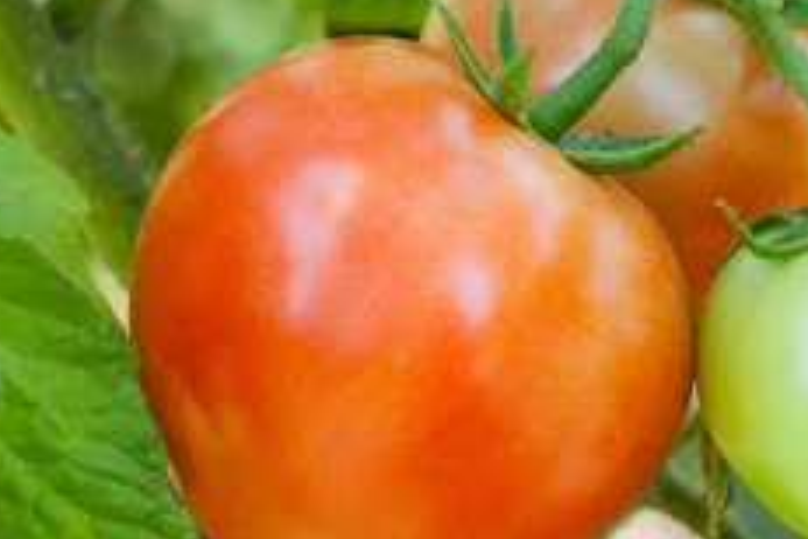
| measured depth of the ripe red tomato seen at (404,334) | 47.9cm. |
| estimated depth of the spot at (222,453) | 48.5cm. |
| the spot at (456,138) z distance from camera | 49.0cm. |
| the spot at (57,456) range from camera | 45.3cm. |
